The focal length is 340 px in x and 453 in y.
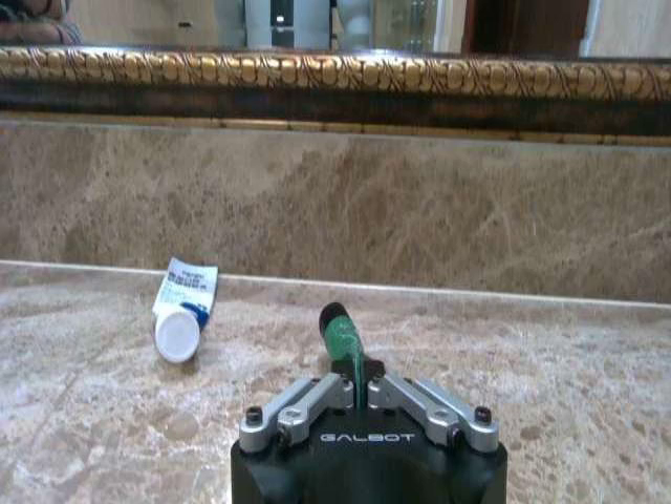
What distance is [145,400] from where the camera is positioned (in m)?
0.228

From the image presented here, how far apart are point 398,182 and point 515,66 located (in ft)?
0.421

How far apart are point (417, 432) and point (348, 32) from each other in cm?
103.1

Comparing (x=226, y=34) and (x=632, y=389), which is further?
(x=226, y=34)

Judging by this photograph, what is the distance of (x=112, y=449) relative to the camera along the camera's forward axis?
0.196 m

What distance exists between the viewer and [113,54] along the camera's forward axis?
1.091 ft

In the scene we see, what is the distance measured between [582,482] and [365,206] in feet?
0.791

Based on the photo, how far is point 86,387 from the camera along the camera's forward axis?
0.775ft

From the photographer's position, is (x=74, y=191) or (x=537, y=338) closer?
(x=537, y=338)

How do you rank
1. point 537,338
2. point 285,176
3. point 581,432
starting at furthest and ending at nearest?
point 285,176 > point 537,338 > point 581,432

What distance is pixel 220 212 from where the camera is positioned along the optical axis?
1.217 feet

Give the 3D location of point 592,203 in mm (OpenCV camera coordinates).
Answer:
(256, -41, 342)

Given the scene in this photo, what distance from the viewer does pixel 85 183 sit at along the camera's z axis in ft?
1.227

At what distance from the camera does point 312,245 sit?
37.1 centimetres

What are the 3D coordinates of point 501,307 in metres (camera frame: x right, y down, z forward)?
(0.166, 0.038, 0.347)

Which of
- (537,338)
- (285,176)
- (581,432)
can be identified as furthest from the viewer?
(285,176)

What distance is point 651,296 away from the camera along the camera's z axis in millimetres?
360

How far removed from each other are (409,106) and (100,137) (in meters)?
0.324

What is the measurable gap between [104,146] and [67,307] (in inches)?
5.18

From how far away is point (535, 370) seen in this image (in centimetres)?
26.8

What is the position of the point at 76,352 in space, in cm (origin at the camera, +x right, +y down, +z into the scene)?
(-20.7, 5.6, 26.7)

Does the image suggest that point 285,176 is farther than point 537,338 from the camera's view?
Yes

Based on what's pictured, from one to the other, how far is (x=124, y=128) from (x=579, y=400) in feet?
1.480
